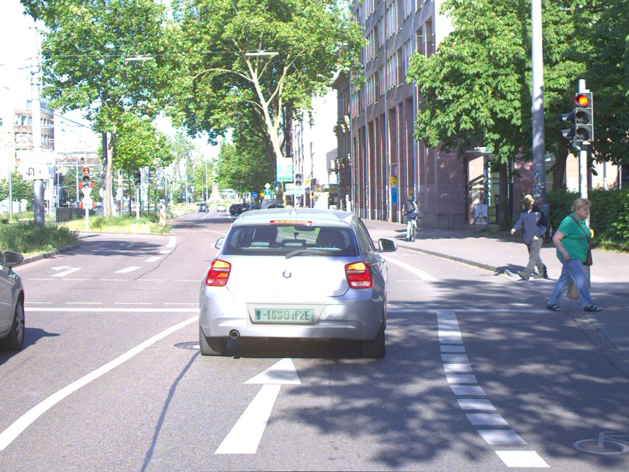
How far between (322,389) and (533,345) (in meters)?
3.89

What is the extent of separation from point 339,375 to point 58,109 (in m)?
65.0

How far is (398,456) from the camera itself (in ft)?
27.3

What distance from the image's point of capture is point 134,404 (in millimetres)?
10292

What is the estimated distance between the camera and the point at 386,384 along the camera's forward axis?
11.3 meters

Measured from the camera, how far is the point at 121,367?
484 inches

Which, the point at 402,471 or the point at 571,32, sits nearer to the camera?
the point at 402,471

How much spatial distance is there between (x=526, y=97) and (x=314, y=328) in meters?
32.3

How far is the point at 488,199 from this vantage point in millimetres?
73158

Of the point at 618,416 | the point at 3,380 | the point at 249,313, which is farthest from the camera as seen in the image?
the point at 249,313

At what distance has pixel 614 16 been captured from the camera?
122 feet

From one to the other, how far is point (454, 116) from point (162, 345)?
31761 mm

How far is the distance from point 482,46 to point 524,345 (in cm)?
3027

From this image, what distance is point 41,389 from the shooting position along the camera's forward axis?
35.9 feet

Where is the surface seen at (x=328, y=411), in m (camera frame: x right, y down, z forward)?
(0.11, 1.28, 9.92)

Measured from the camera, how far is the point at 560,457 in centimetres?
839

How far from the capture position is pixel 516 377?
11810 millimetres

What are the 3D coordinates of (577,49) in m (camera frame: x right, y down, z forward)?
(8.51, -5.98, 43.64)

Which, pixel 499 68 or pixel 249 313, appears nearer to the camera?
pixel 249 313

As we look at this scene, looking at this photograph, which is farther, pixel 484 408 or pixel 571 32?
pixel 571 32

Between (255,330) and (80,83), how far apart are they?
188 feet

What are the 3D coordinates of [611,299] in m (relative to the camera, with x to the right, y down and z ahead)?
(4.53, 0.96, 20.59)

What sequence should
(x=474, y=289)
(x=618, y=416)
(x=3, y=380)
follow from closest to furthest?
1. (x=618, y=416)
2. (x=3, y=380)
3. (x=474, y=289)
